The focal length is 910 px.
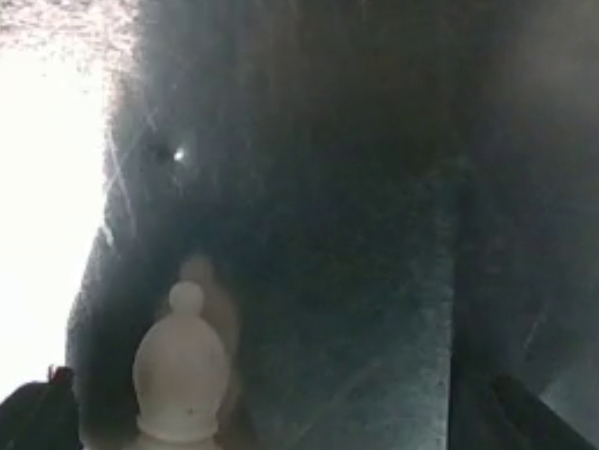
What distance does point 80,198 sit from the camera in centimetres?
9.8

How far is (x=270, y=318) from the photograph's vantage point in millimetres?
101

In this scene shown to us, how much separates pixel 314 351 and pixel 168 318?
0.64 inches

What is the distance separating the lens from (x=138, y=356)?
0.099 metres

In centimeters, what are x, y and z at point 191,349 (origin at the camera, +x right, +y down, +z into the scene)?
(-1.1, 1.3, 9.7)

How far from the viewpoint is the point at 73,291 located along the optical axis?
0.332 ft

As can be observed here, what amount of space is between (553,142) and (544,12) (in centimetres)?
1.3

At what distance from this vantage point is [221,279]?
100 mm

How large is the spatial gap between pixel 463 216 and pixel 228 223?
2.4cm

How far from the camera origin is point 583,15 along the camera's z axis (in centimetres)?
8.8

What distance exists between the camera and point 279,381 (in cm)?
10.3

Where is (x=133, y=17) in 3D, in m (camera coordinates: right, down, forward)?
(-0.017, -0.021, 0.091)

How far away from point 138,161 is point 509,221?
39 millimetres

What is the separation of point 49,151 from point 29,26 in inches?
0.53

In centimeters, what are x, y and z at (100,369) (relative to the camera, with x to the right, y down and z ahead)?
(-2.3, 1.6, 10.4)

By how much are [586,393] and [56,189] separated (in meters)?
0.061

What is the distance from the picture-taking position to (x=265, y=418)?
10.5 centimetres

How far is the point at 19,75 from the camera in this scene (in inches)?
3.68
